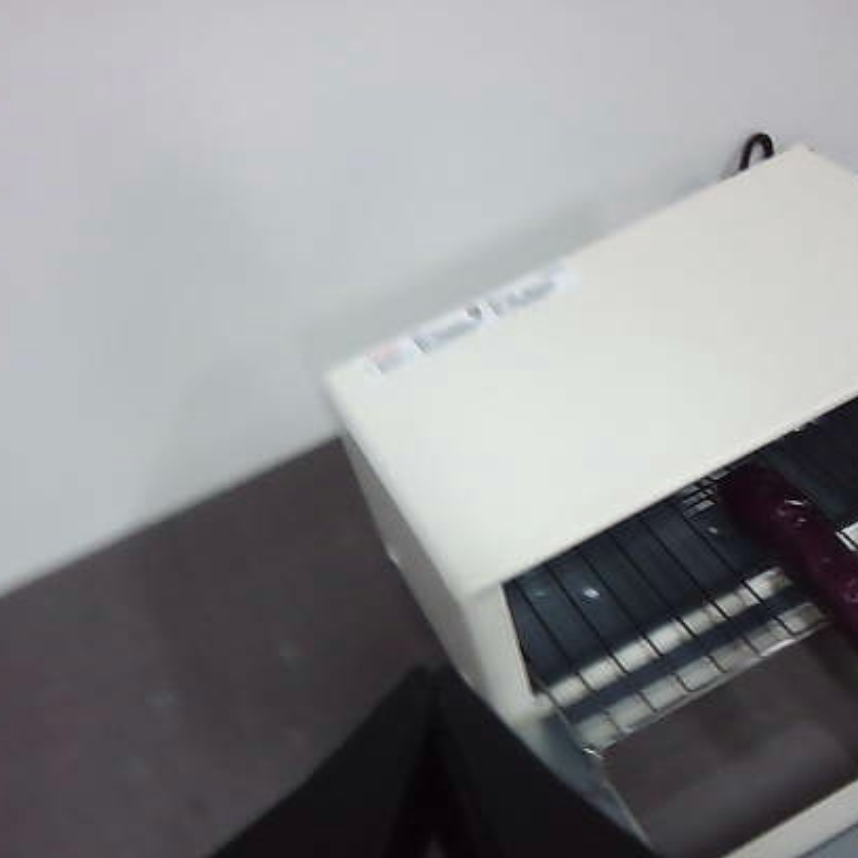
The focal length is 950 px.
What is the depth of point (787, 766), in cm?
59.2
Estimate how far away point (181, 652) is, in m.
0.745
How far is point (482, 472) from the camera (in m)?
0.512
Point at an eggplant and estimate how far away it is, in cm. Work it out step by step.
Location: (825, 568)
Endpoints: (812, 598), (854, 558)
Span in the image = √((854 − 812)² + (598 − 558)²) = 58 px
True span ≈ 3.4 cm
Depth = focal length × true span ÷ span in the image = 950 × 3.4 ÷ 58 = 55.7 cm
